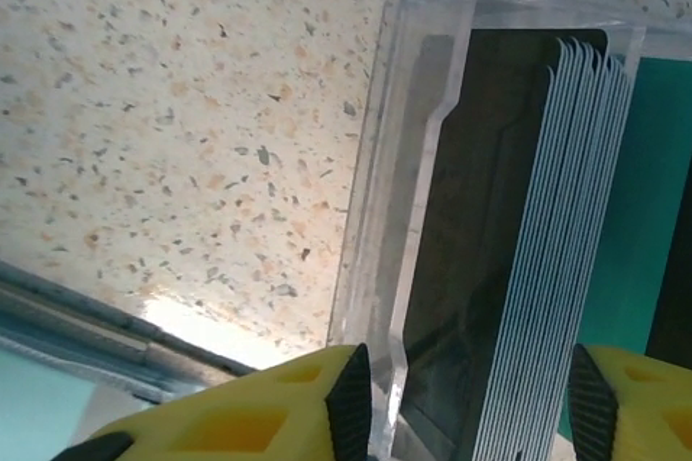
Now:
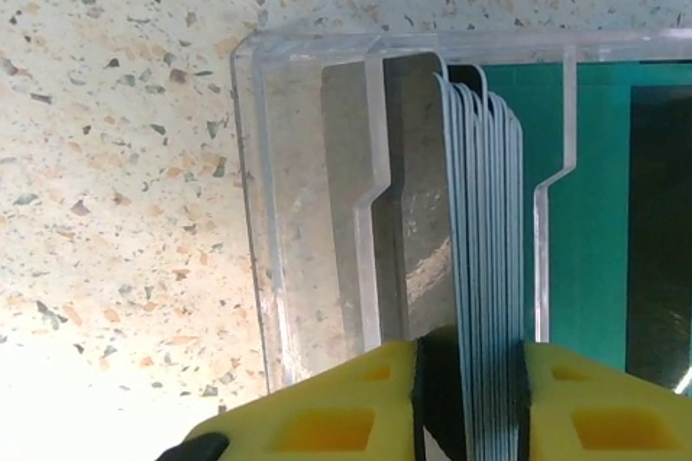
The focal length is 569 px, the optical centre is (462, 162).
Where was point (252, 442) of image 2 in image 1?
on the gripper
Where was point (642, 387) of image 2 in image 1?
on the gripper
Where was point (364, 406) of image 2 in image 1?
on the gripper
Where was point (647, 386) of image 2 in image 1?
on the gripper
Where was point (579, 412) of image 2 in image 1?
on the gripper
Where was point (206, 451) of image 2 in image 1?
on the gripper
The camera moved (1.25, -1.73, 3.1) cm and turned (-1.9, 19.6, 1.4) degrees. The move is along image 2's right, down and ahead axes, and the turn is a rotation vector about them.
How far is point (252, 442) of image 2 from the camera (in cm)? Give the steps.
In image 1: it moves with the camera, so can't triangulate
Estimated depth: about 6.1 cm
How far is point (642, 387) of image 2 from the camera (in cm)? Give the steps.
In image 1: it moves with the camera, so can't triangulate
Estimated depth: about 7.3 cm
